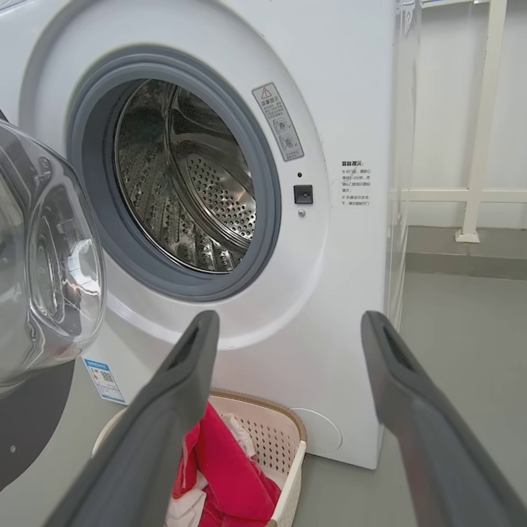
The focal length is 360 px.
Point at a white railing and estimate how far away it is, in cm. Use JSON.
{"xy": [475, 195], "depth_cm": 115.4}
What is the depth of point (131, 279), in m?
0.596
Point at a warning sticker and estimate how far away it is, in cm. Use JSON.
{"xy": [267, 94], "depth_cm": 37.8}
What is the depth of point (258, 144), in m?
0.406
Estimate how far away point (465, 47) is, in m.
1.081
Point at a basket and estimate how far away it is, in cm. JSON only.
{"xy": [270, 421], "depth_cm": 57.9}
